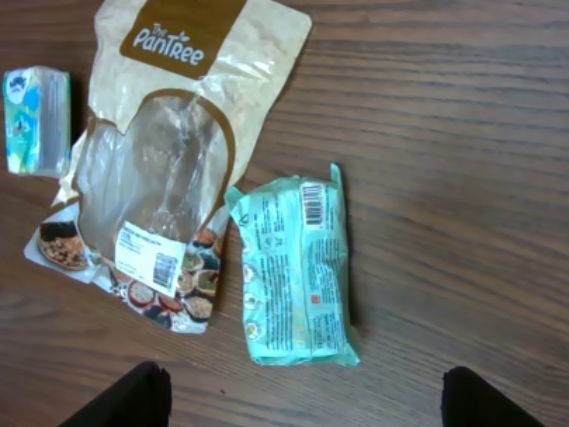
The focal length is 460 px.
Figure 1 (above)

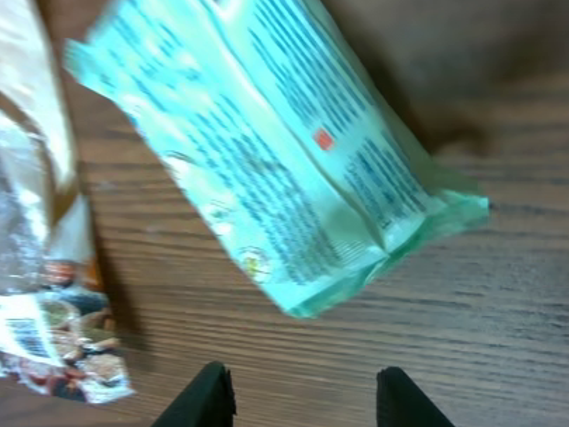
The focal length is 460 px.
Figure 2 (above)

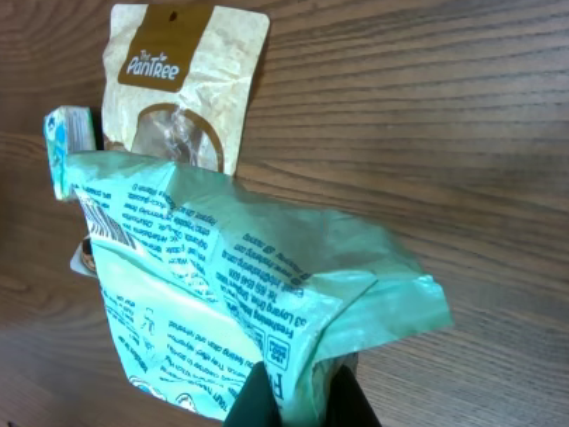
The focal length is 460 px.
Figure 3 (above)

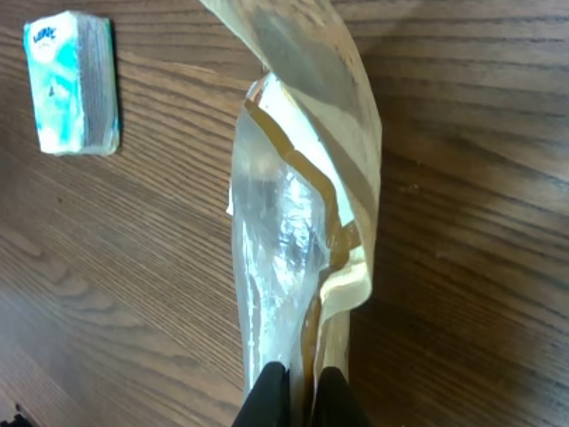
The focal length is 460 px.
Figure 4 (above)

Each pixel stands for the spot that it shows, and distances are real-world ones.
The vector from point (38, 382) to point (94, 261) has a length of 186 mm.
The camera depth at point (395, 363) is 186 mm.
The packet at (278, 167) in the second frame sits 133 mm from the camera.
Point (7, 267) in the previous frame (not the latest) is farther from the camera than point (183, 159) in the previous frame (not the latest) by 200 mm.
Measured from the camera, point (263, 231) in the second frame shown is 140 mm away.
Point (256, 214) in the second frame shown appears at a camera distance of 139 mm.
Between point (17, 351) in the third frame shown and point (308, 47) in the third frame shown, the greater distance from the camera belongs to point (17, 351) in the third frame shown.
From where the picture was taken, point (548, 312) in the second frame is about 144 mm away.
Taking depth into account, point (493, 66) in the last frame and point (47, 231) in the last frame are 338 mm apart.
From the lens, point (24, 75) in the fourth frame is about 341 mm away.
